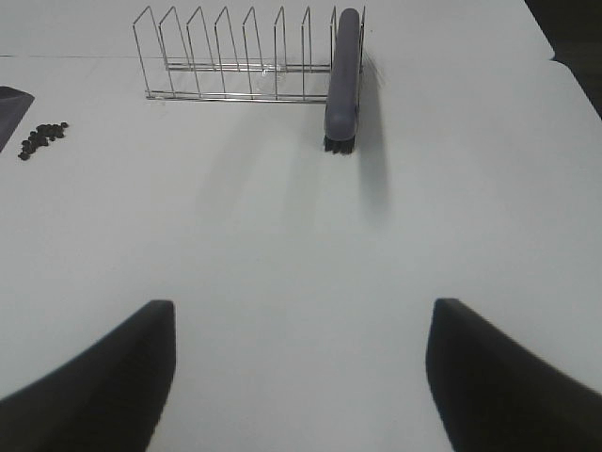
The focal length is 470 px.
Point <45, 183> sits 52.1 cm from the camera.
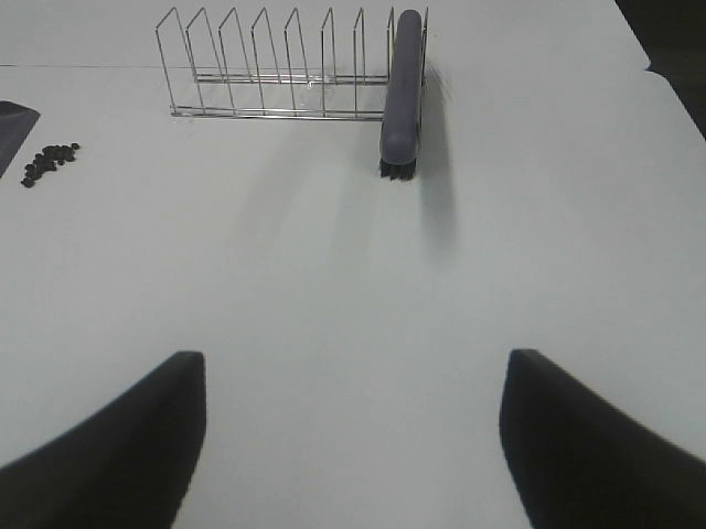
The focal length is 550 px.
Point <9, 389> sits 39.3 cm from the camera.
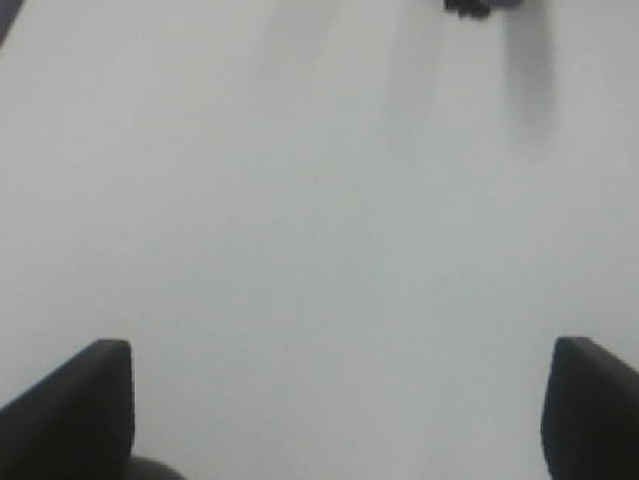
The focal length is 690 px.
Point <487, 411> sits 34.6 cm from the camera.
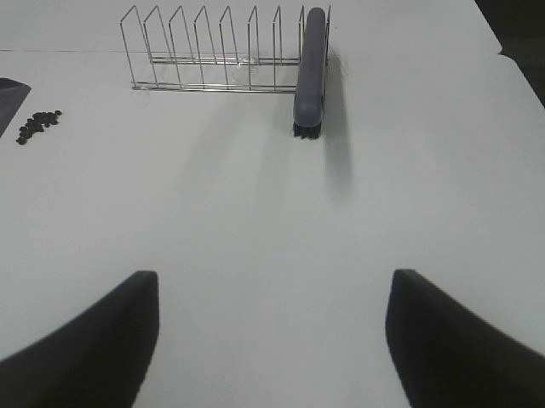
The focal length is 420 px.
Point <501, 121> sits 56.0 cm from the camera.
